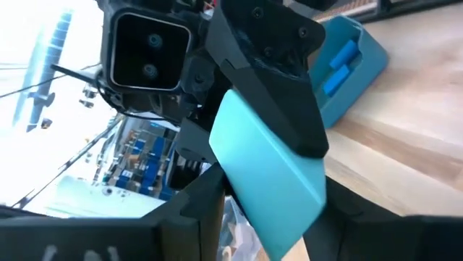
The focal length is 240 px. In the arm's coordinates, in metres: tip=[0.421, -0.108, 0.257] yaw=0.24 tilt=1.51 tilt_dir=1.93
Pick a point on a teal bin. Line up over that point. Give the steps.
Teal bin: pixel (365, 64)
Spot straight below the gripper: (257, 173)
Gap right in the image: about 0.083 m
Gap up in the image: about 0.309 m
Image right, in the arm's axes = (cos(yaw), sin(yaw)) = (cos(0.24), sin(0.24)) = (0.971, 0.238)
Image up, in the arm's axes = (-sin(yaw), cos(yaw)) = (-0.238, 0.971)
Move = gap right * image right + gap up * image up = 0.083 * (0.971, 0.238) + 0.309 * (-0.238, 0.971) = (0.007, 0.320) m
New position = tip + move = (0.421, -0.108) + (0.007, 0.320) = (0.428, 0.212) m
Distance to move = sqrt(0.007^2 + 0.320^2) = 0.320 m
Lined up to begin with (within 0.02 m)? 0.320 >= 0.02, so no
